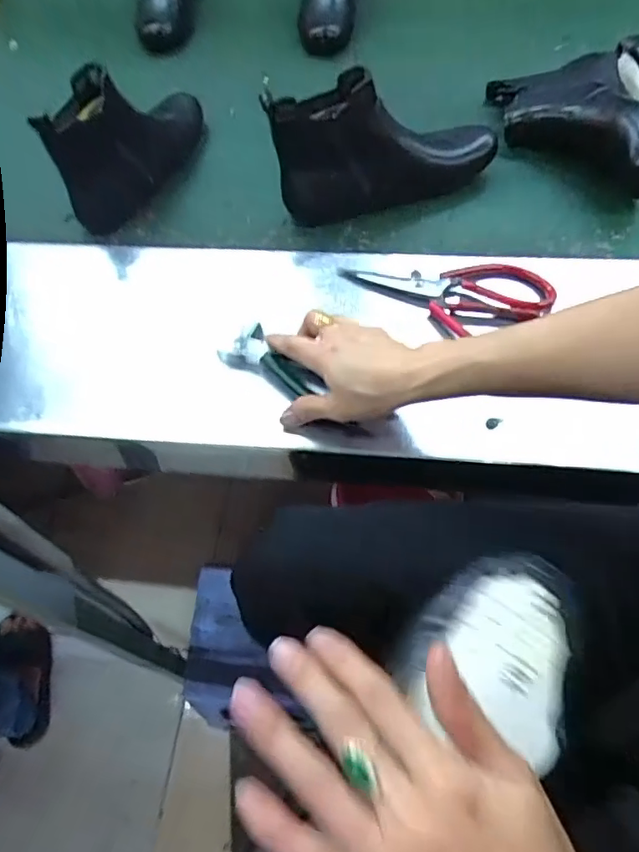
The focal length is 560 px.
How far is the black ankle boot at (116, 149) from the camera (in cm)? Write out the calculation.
Opposite edges: (75, 217), (196, 99)
Real size ≈ 19.4 cm
Size in the image = sqrt((196 - 75)^2 + (217 - 99)^2) = 169 px
Depth = focal length * real size / size in the image = 560 * 19.4 / 169 = 64.3 cm
